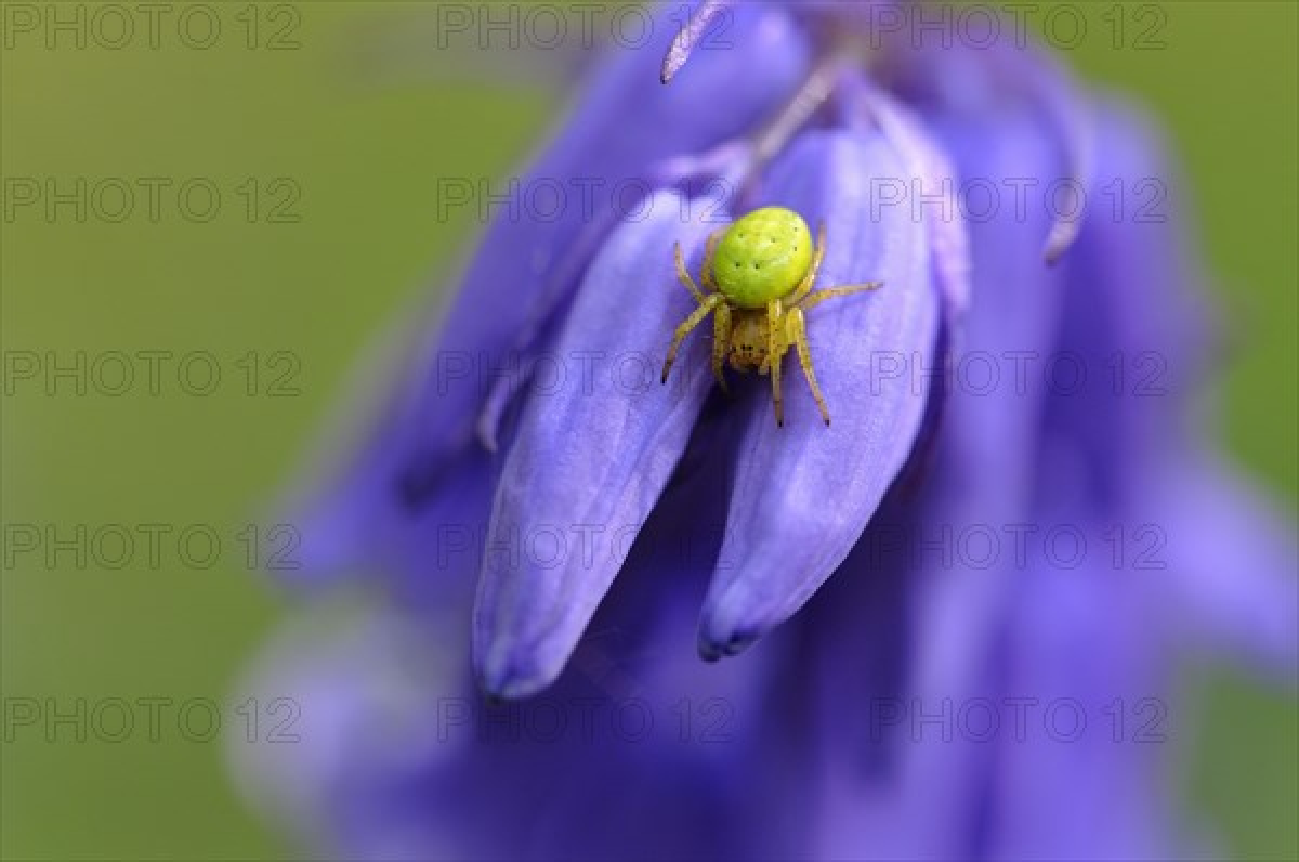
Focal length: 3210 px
(1) If I'm looking through this camera, how far away is the bluebell petal at x=869, y=408? Answer in centimeters.
Solution: 10.5 cm
(2) Give an estimate of the overall length of the bluebell petal at x=869, y=408. Answer in centimeters.
Solution: 1.7 cm
